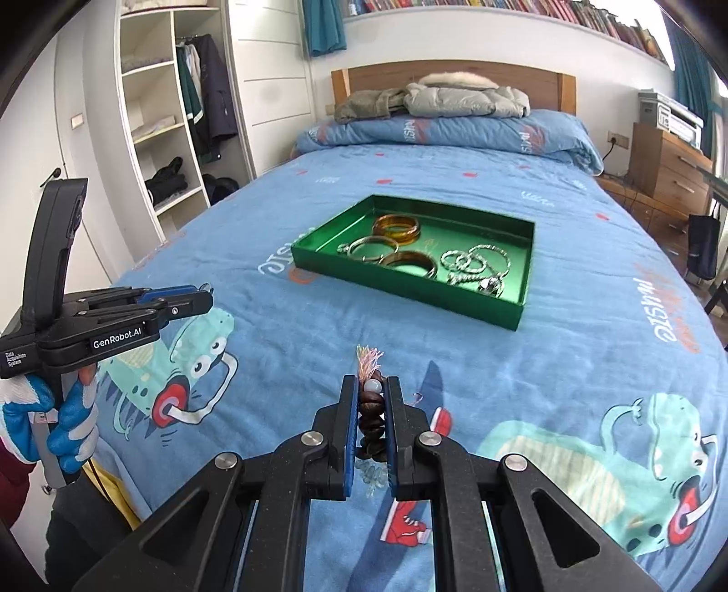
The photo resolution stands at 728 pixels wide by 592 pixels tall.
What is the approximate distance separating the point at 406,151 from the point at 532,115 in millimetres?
701

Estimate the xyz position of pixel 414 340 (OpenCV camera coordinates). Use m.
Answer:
(0.041, 0.028, 0.263)

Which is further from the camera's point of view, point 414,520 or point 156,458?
point 156,458

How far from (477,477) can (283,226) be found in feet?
1.761

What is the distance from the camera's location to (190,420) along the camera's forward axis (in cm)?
22.7

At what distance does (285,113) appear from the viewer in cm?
144.3

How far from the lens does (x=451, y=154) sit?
0.927 meters

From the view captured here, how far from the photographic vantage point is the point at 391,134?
115.1cm

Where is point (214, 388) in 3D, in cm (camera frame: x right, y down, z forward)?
(-16.3, 8.1, 25.3)

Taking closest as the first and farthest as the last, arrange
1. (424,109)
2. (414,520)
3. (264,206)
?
(414,520) < (264,206) < (424,109)

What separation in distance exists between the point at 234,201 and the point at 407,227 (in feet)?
2.080

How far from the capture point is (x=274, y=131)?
4.644 ft

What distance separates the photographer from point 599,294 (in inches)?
11.01

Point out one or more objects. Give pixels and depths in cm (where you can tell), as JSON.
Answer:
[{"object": "brown beaded bracelet", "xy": [371, 410]}, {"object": "green tray", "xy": [402, 290], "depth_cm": 30.6}]

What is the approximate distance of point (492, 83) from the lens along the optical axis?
100.7 centimetres

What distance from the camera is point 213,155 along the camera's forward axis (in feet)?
4.050

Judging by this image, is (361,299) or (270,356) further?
(361,299)

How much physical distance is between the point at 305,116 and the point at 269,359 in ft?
6.583
